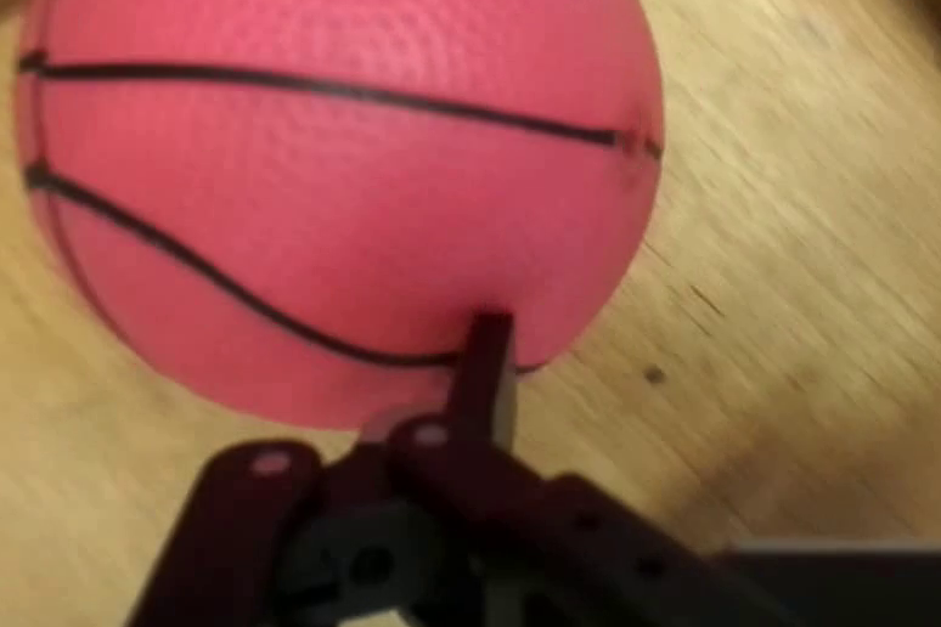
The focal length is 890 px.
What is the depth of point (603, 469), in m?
0.226
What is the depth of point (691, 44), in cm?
24.0
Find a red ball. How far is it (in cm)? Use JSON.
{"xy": [343, 116], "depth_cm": 13.0}
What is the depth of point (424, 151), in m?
0.134
